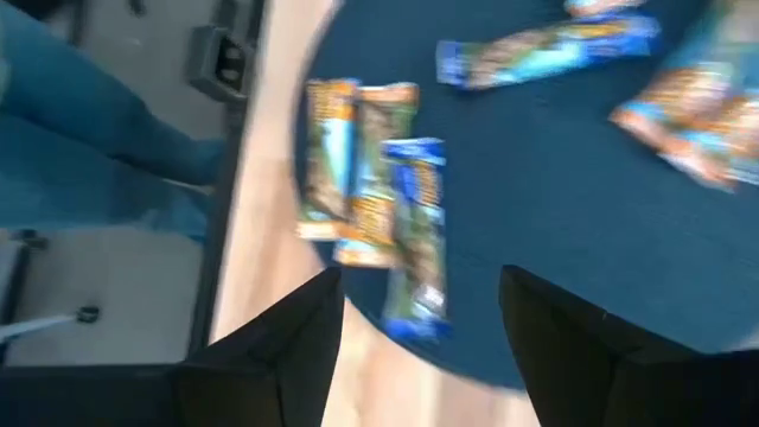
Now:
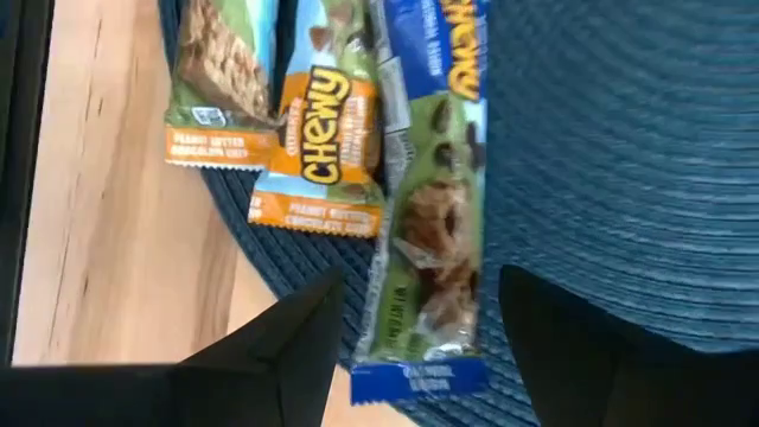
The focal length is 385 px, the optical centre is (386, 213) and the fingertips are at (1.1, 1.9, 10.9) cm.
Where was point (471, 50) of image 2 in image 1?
[432, 188]
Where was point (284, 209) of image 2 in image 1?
[355, 256]
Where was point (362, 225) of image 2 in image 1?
[390, 262]
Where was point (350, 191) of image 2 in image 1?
[384, 247]
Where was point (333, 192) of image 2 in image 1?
[377, 248]
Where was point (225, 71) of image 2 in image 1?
[326, 197]
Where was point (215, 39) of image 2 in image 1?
[321, 184]
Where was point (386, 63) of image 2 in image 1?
[396, 193]
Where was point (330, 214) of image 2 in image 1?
[376, 257]
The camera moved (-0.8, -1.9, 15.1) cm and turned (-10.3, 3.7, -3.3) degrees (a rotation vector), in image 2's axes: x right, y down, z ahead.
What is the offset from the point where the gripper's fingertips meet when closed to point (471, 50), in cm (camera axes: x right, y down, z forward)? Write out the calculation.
In image 1: (432, 188)
Lens distortion: small
With the camera's turn undone = (432, 188) rotated by (10.3, -3.7, 3.3) degrees = (411, 119)
Shift in y = 119 - 50 = 69 px
Pixels from centre = 119 - 213 = -94 px
Depth = (focal length * move down - pixels from centre * move ahead) / shift = (385 * (-1.9) - (-94) * 15.1) / 69 = (-731.5 - (-1419.4)) / 69 = 687.9 / 69 = 10.0 cm
Right of the camera = (x - centre x) * depth / focal length = (471 - 386) * 10.0 / 385 = 2.2 cm
Down from the camera = (y - centre y) * depth / focal length = (50 - 213) * 10.0 / 385 = -4.2 cm
Offset = (right, down, depth) - fingertips = (2.2, -4.2, 10.0) - (1.1, 1.9, 10.9) = (1.1, -6.1, -0.9) cm
Between the fingers? no
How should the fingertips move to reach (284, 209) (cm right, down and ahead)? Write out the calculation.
In image 1: (355, 256)
Lens distortion: small
With the camera's turn undone = (355, 256) rotated by (10.3, -3.7, 3.3) degrees = (329, 184)
Shift in x = 329 - 284 = 45 px
Pixels from centre = 329 - 386 = -57 px
Depth = (focal length * move right - pixels from centre * move ahead) / shift = (385 * (-0.8) - (-57) * 15.1) / 45 = (-308 - (-860.7)) / 45 = 552.7 / 45 = 12.3 cm
Right of the camera = (x - centre x) * depth / focal length = (284 - 386) * 12.3 / 385 = -3.3 cm
Down from the camera = (y - centre y) * depth / focal length = (209 - 213) * 12.3 / 385 = -0.1 cm
Offset = (right, down, depth) - fingertips = (-3.3, -0.1, 12.3) - (1.1, 1.9, 10.9) = (-4.4, -2.0, 1.4) cm
Between the fingers? no
